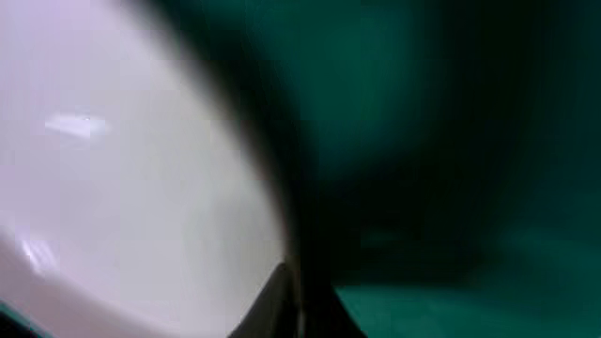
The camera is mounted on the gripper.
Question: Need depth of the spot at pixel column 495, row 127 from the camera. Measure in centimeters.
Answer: In this image, the depth of the spot at pixel column 495, row 127 is roughly 6.1cm.

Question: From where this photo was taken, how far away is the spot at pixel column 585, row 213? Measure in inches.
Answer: The distance from the camera to the spot at pixel column 585, row 213 is 2.4in.

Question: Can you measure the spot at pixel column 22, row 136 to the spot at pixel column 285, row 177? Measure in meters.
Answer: In the real scene, the spot at pixel column 22, row 136 and the spot at pixel column 285, row 177 are separated by 0.113m, point to point.

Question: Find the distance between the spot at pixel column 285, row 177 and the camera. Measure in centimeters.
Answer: The estimated depth of the spot at pixel column 285, row 177 from the camera is 8.7cm.

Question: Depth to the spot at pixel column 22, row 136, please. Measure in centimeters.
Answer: The camera sees the spot at pixel column 22, row 136 at a depth of 12.1cm.

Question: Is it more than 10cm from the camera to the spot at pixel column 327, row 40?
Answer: no

